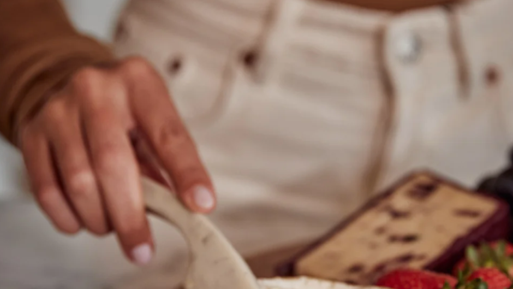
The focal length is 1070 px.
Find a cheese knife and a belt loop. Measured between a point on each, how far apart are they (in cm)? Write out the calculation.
Cheese knife: at (219, 275), depth: about 44.6 cm
Belt loop: at (459, 52), depth: about 63.5 cm
Difference across the image: about 18.4 cm
Depth difference = 63.5 - 44.6 = 18.9 cm
Total distance = sqrt(difference across the image^2 + depth difference^2) = sqrt(18.4^2 + 18.9^2) = 26.4 cm
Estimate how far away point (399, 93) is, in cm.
62.6
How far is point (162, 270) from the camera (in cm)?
59.6
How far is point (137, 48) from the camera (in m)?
0.675
